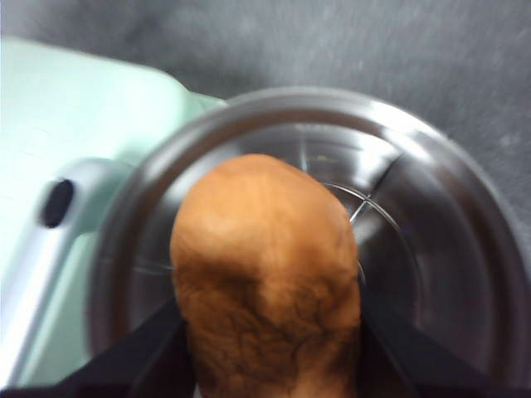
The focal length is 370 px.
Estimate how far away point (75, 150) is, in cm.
21.0
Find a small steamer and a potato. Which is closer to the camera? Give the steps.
Small steamer: at (431, 249), depth ≈ 14.1 cm
Potato: at (270, 278), depth ≈ 7.8 cm
Depths: 7.8 < 14.1
Closer to the camera: potato
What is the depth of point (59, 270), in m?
0.166
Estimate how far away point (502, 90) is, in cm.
26.5
